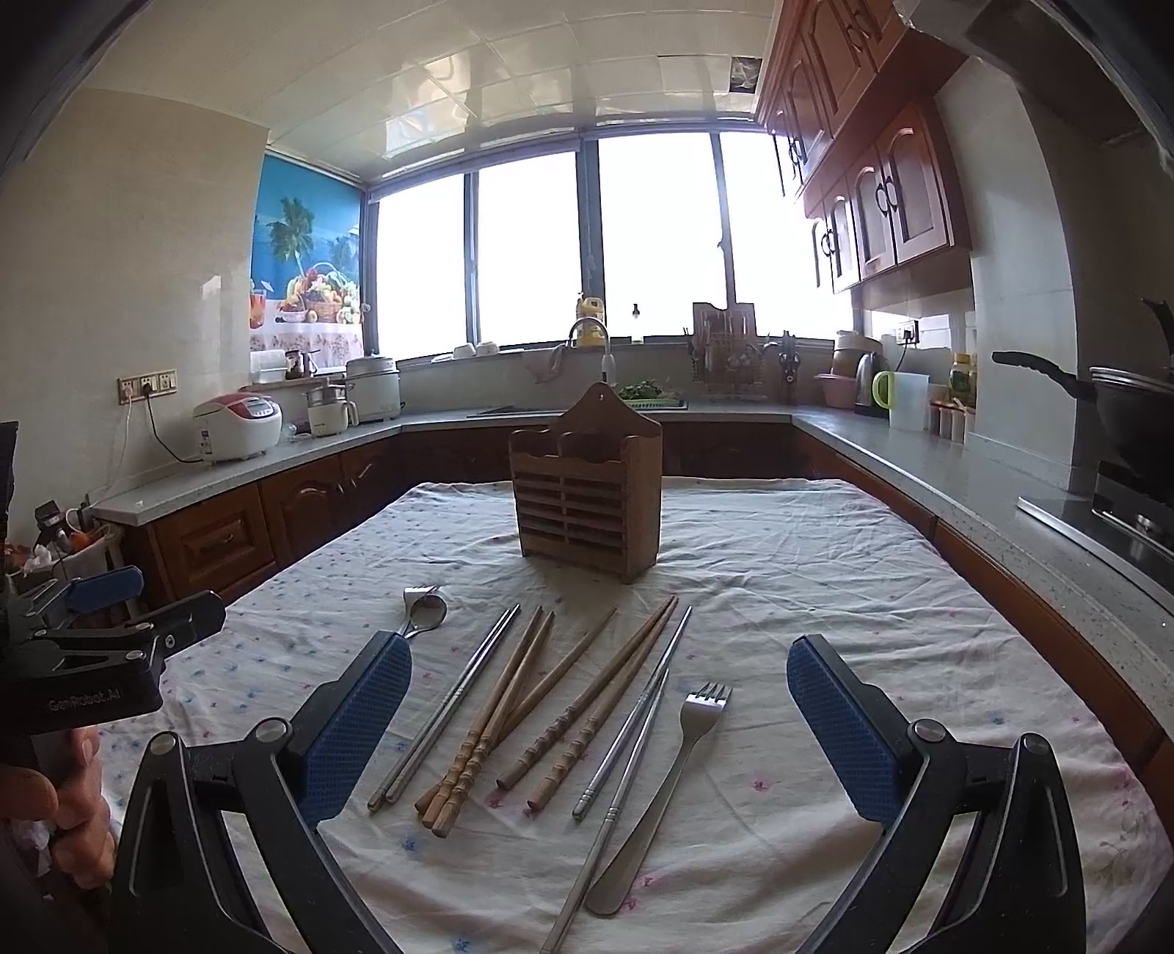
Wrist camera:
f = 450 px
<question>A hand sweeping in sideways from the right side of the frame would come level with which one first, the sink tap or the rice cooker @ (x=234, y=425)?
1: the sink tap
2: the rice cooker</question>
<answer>1</answer>
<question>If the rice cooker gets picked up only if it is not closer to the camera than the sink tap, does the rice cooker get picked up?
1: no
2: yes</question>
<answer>1</answer>
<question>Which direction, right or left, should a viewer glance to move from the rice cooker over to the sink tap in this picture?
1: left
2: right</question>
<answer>2</answer>
